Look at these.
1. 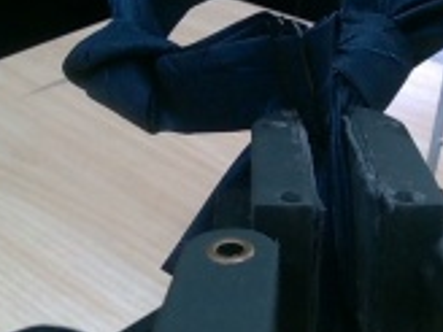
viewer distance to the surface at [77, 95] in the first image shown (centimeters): 48.4
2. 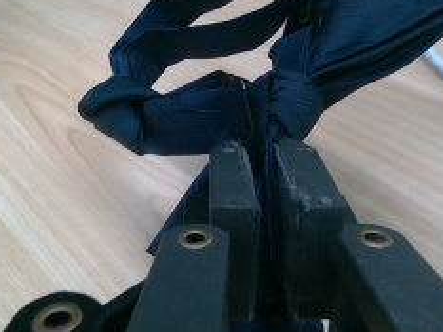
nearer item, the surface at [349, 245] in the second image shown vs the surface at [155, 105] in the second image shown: surface at [349, 245] in the second image shown
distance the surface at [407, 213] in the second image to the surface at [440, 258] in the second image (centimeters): 1.9
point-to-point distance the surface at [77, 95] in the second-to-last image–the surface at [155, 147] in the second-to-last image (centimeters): 10.2
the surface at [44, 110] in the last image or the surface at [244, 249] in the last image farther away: surface at [44, 110] in the last image
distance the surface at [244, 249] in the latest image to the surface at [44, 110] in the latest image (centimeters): 16.3
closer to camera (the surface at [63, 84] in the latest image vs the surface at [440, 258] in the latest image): surface at [440, 258] in the latest image
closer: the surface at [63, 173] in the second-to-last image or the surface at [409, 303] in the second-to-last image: surface at [409, 303] in the second-to-last image
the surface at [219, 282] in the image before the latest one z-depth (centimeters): 6.6
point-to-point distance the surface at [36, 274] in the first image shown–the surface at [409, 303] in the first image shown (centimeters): 28.0
